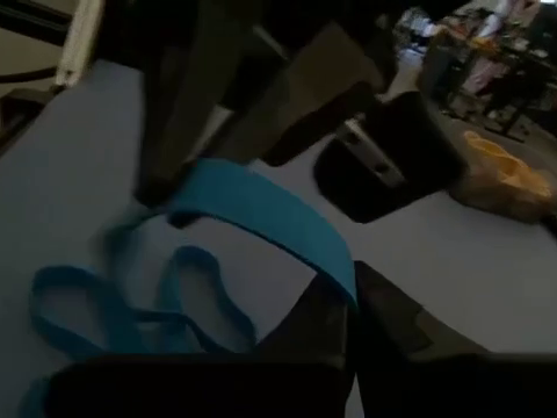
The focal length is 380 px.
does the camera sit more than 70 cm from pixel (312, 188)
Reply YES or NO. NO
How far does pixel (312, 188) sit from pixel (132, 81)? Estimated: 27.2 cm.
What's the range from the camera to pixel (170, 303)? About 25.7 cm.
Pixel (92, 184) is how far from pixel (411, 347)? roughly 32.7 cm
Of pixel (411, 347) and pixel (12, 303), which is a longer way from the camera? Pixel (12, 303), by depth.
Please report the distance between the lens and pixel (468, 231). 49.4 cm or so.
